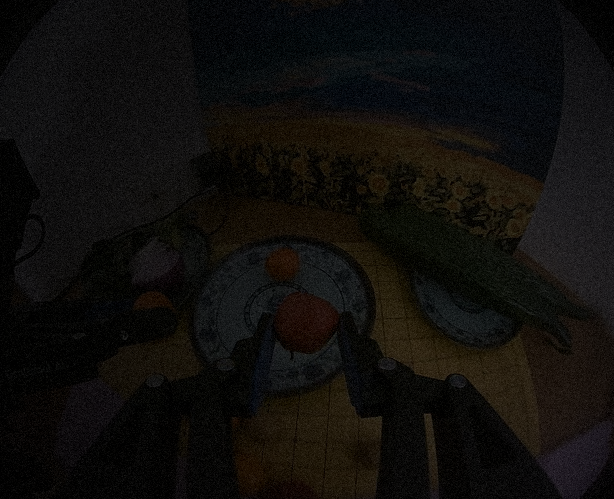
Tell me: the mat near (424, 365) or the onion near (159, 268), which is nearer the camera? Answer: the mat
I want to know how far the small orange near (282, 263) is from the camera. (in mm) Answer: 230mm
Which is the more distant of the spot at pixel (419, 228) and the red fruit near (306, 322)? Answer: the spot at pixel (419, 228)
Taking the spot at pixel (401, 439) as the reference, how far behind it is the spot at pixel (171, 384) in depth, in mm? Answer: 23mm
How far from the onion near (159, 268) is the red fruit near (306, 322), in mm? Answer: 185mm
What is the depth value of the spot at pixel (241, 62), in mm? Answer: 239mm
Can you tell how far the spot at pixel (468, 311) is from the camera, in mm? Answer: 196mm
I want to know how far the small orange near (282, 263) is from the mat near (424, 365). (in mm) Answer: 163mm
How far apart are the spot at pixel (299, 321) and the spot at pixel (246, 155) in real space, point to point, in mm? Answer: 311mm
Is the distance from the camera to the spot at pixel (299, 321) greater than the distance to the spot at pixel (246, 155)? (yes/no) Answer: no
